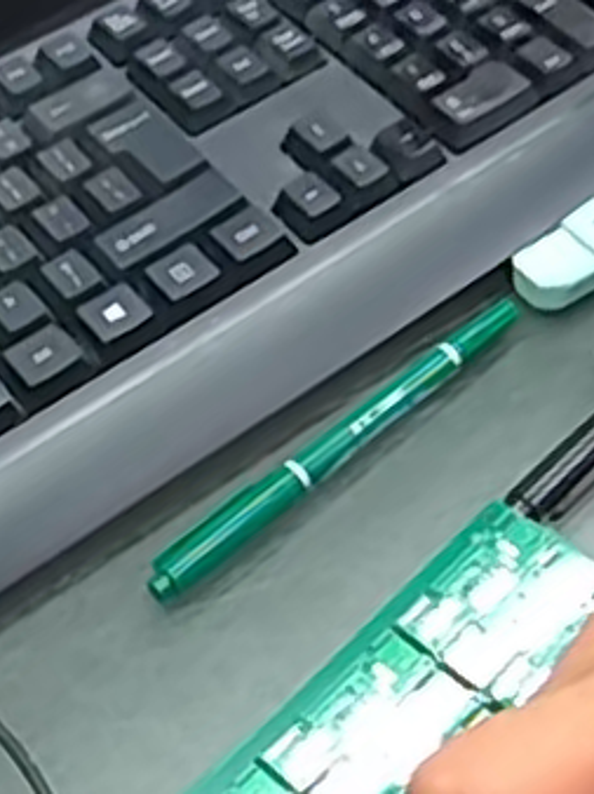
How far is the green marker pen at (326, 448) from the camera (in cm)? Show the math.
Edges: (147, 591), (517, 305)
True size across the line of sight ≈ 13.2 cm
Apparent size = √((517 − 147)² + (591 − 305)²) = 468 px
Focal length ≈ 1360 px
Depth = focal length × true size / apparent size = 1360 × 13.2 / 468 = 38.4 cm
